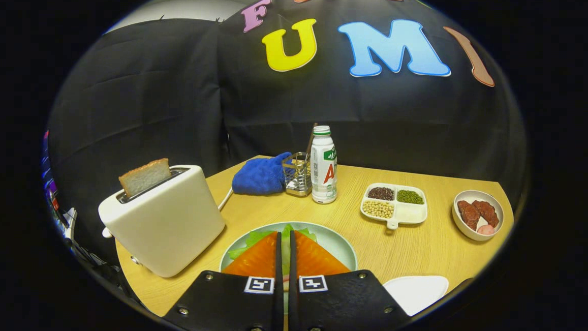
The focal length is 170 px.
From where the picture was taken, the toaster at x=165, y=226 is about 17.9 cm away.
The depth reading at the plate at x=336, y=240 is 24.7 cm.
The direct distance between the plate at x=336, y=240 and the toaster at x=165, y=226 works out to 27.6 cm.
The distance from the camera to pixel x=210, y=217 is 27.3 cm.
